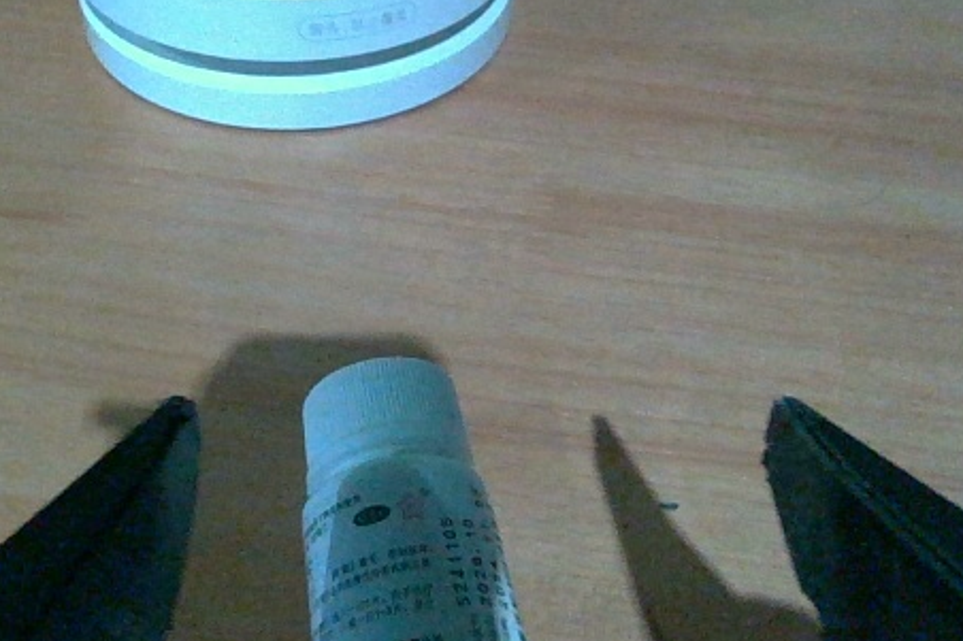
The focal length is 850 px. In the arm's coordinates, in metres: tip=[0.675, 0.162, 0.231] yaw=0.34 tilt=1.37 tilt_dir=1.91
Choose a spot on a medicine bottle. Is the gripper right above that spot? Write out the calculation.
Medicine bottle: pixel (407, 573)
Going straight down, the gripper lands at: (464, 550)
Offset right in the image ≈ -0.008 m
Offset up in the image ≈ -0.004 m
Image right, in the arm's axes = (cos(yaw), sin(yaw)) = (cos(0.34), sin(0.34)) = (0.943, 0.333)
Image up, in the arm's axes = (-sin(yaw), cos(yaw)) = (-0.333, 0.943)
Move = offset right × image right + offset up × image up = -0.008 × (0.943, 0.333) + (-0.004) × (-0.333, 0.943) = (-0.006, -0.006) m
New position = tip + move = (0.675, 0.162) + (-0.006, -0.006) = (0.669, 0.156) m
Length of the move = √((-0.006)² + (-0.006)²) = 0.008 m
Lined up (within 0.02 m)? 0.008 < 0.02, so yes
